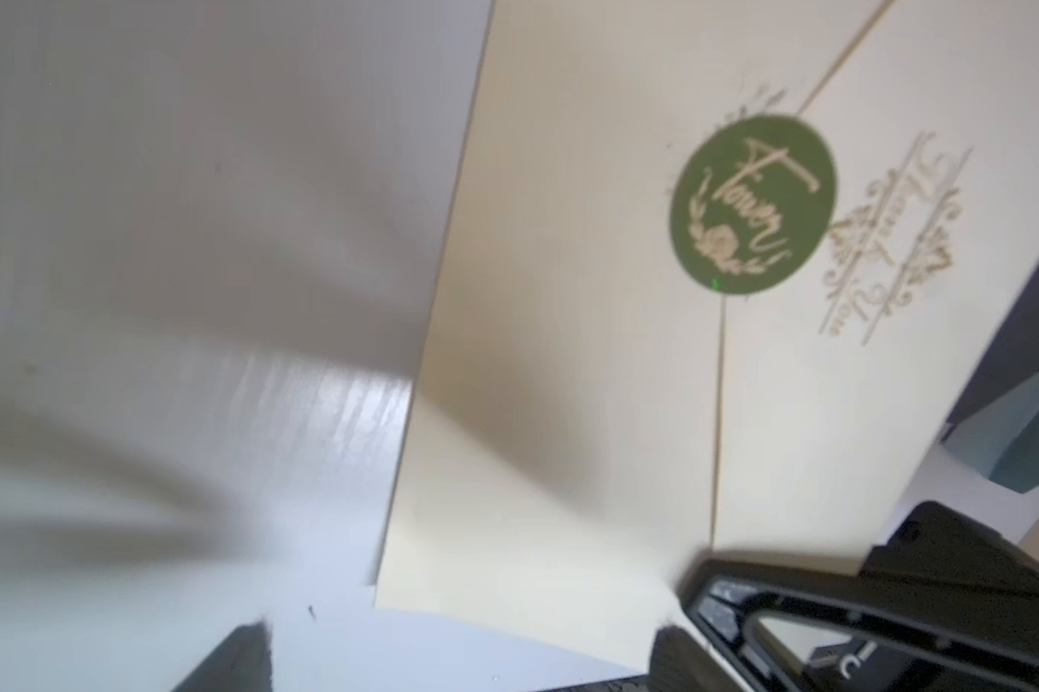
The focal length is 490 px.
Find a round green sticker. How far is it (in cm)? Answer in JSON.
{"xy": [756, 188], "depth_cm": 9.7}
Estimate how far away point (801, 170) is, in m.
0.096
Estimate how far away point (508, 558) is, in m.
0.145
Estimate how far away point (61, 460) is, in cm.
8.7
